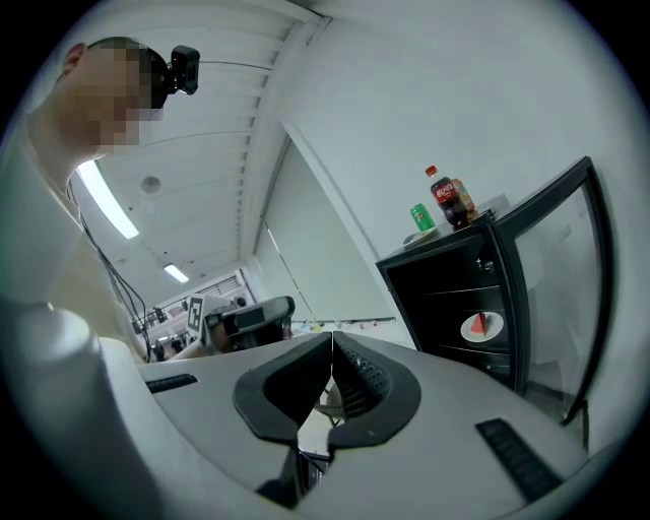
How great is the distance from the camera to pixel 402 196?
696mm

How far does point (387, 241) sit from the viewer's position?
0.853 m

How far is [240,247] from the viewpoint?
347.8cm

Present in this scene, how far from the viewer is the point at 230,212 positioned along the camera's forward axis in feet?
7.723

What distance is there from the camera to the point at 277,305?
189 mm

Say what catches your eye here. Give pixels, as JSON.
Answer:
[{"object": "plate", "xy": [494, 322]}]

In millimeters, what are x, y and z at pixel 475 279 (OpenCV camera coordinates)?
(384, 53, 322)

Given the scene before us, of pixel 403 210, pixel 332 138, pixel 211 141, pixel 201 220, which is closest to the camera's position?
pixel 403 210

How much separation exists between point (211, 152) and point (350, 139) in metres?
1.671

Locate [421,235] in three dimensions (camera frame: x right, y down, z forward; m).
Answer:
(0.269, -0.076, 0.423)

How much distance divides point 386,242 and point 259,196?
205.1 centimetres

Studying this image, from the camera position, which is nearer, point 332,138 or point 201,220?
point 332,138

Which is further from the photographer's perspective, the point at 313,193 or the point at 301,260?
the point at 301,260

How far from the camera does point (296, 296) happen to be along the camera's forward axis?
252.3 cm

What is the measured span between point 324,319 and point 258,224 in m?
2.081

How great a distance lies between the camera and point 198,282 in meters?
3.152

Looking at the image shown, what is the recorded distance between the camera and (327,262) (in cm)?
157.8

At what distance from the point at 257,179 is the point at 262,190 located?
22.3cm
